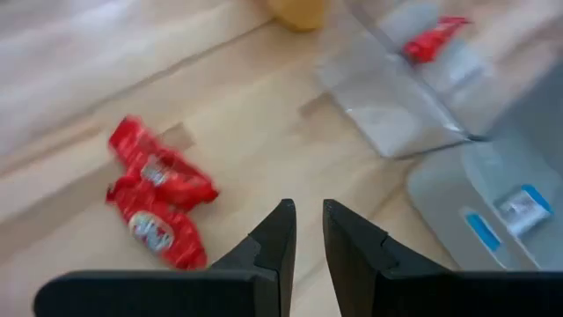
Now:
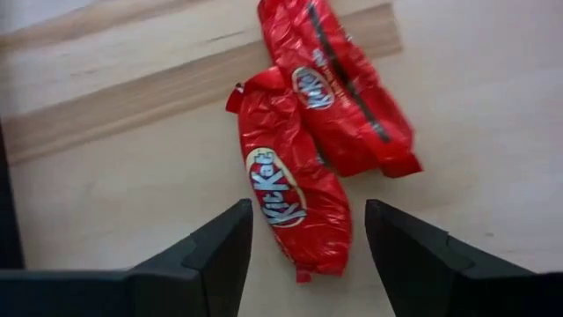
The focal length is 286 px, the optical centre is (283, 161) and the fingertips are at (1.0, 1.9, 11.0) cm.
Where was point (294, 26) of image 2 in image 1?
[134, 146]
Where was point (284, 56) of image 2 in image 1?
[134, 163]
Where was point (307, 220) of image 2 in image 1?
[176, 239]
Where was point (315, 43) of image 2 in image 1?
[149, 151]
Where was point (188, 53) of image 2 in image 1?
[68, 177]
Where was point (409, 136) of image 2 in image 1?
[209, 180]
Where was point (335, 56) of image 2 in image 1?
[162, 155]
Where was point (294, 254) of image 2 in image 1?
[175, 261]
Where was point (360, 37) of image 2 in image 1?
[172, 142]
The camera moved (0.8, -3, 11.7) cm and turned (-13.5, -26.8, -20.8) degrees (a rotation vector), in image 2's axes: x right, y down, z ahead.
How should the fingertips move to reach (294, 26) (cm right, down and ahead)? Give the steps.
Match in image 1: (134, 146)
Lens distortion: small
With the camera's turn undone = (134, 146) rotated by (13.5, 26.8, 20.8) degrees = (299, 56)
Shift in y = 56 - 26 = 30 px
Pixels from centre = 56 - 161 = -105 px
Depth = (focal length × move down - pixels from centre × move ahead) / shift = (286 × (-3) - (-105) × 11.7) / 30 = (-858 - (-1228.5)) / 30 = 370.5 / 30 = 12.3 cm
Right of the camera = (x - centre x) × depth / focal length = (294 - 283) × 12.3 / 286 = 0.5 cm
Down from the camera = (y - centre y) × depth / focal length = (26 - 161) × 12.3 / 286 = -5.8 cm
Offset = (right, down, depth) - fingertips = (0.5, -5.8, 12.3) - (1.0, 1.9, 11.0) = (-0.5, -7.7, 1.3) cm
Would closing now pinch that exact spot? no
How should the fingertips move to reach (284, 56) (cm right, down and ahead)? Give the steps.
Match in image 1: (134, 163)
Lens distortion: small
With the camera's turn undone = (134, 163) rotated by (13.5, 26.8, 20.8) degrees = (295, 72)
Shift in y = 72 - 56 = 16 px
Pixels from centre = 72 - 161 = -89 px
Depth = (focal length × move down - pixels from centre × move ahead) / shift = (286 × (-3) - (-89) × 11.7) / 16 = (-858 - (-1041.3)) / 16 = 183.3 / 16 = 11.5 cm
Right of the camera = (x - centre x) × depth / focal length = (284 - 283) × 11.5 / 286 = 0.0 cm
Down from the camera = (y - centre y) × depth / focal length = (56 - 161) × 11.5 / 286 = -4.2 cm
Offset = (right, down, depth) - fingertips = (0.0, -4.2, 11.5) - (1.0, 1.9, 11.0) = (-1.0, -6.1, 0.5) cm
Would closing now pinch that exact spot? no
